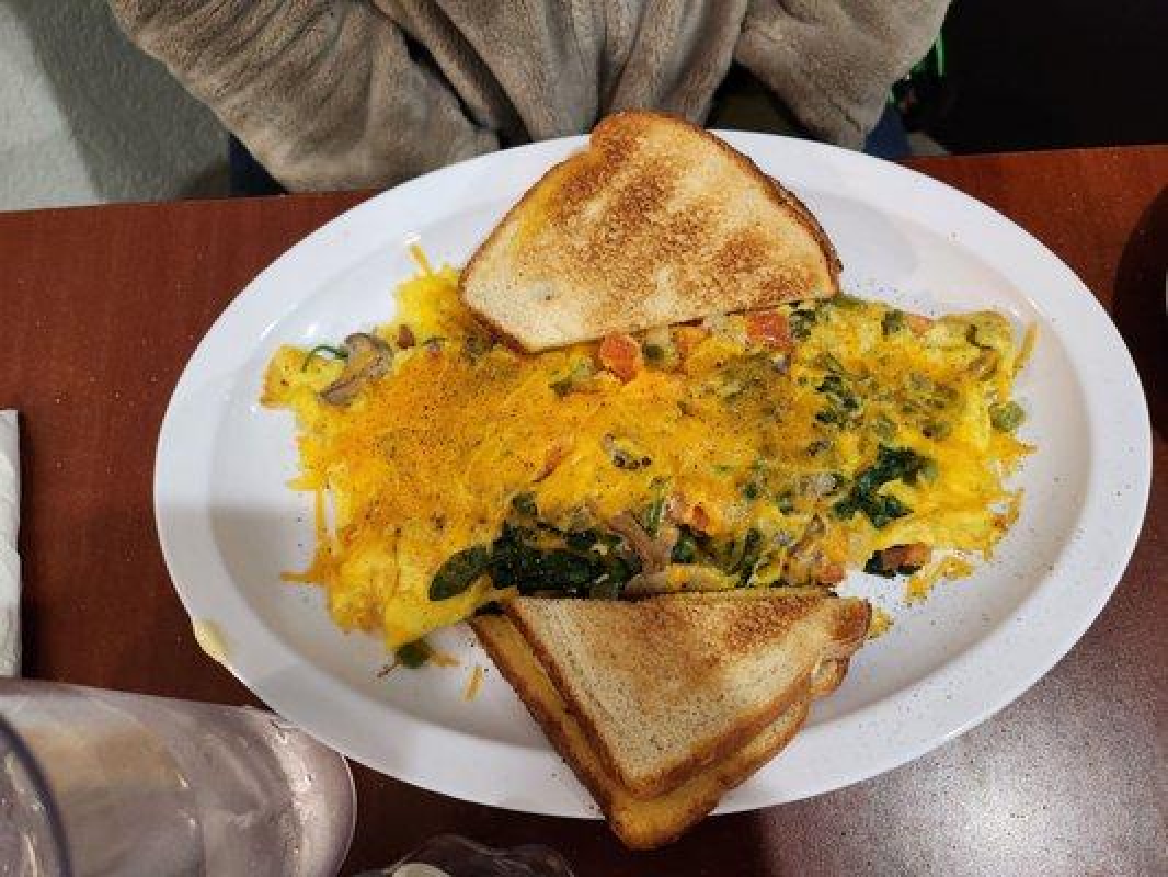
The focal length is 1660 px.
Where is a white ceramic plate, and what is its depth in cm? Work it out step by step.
Pixel: (496, 731)
Endpoints: (163, 520), (1144, 459)
Size in pixels = sqrt((1144 - 163)**2 + (520 - 459)**2) = 983 px
Physical size ~ 30.4 cm
Distance = focal length * physical size / size in pixels = 1660 * 30.4 / 983 = 51.3 cm
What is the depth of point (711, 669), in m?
0.48
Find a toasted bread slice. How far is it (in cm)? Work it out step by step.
Pixel: (645, 240)
Endpoints: (465, 270), (811, 218)
Size in pixels = sqrt((811 - 465)**2 + (270 - 218)**2) = 350 px
Physical size ~ 11.9 cm
Distance = focal length * physical size / size in pixels = 1660 * 11.9 / 350 = 56.4 cm
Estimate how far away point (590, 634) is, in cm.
48.9
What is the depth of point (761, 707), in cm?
47.1
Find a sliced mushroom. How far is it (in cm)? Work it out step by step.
Pixel: (358, 369)
Endpoints: (329, 404), (382, 340)
Size in pixels = sqrt((382 - 329)**2 + (404 - 340)**2) = 83 px
Physical size ~ 2.8 cm
Distance = focal length * physical size / size in pixels = 1660 * 2.8 / 83 = 56.0 cm
